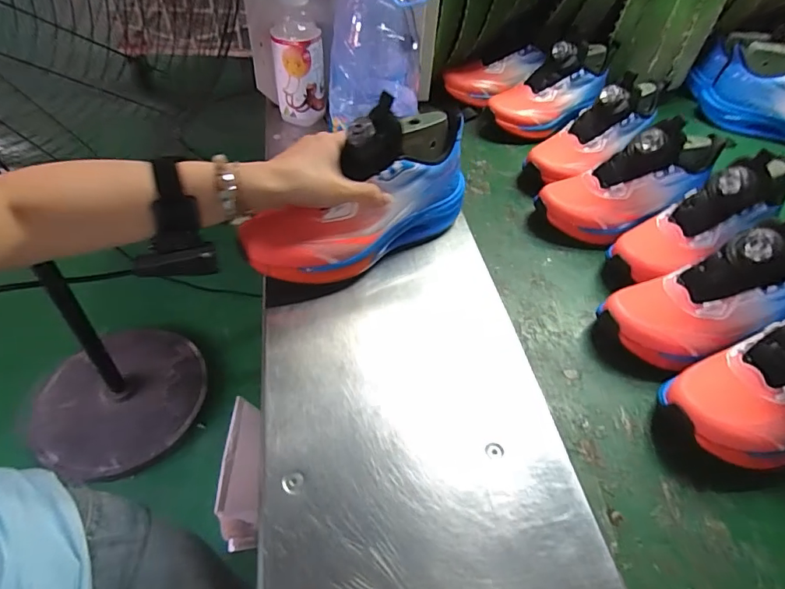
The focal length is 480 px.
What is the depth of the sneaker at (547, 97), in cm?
75.3
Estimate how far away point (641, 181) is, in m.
0.536
